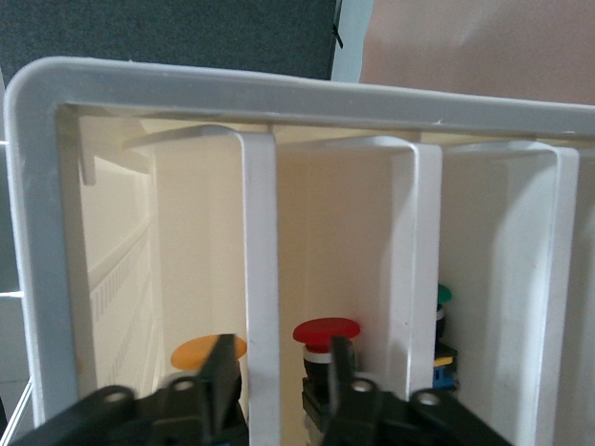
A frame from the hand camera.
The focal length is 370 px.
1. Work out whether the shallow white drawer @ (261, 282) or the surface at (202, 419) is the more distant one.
the shallow white drawer @ (261, 282)
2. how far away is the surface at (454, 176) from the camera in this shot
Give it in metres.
0.220 m
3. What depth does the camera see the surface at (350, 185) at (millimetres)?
199 mm
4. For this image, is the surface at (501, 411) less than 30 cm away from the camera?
yes
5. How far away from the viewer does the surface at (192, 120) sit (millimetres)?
124 mm
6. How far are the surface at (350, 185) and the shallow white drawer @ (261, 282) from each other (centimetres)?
8.9 cm
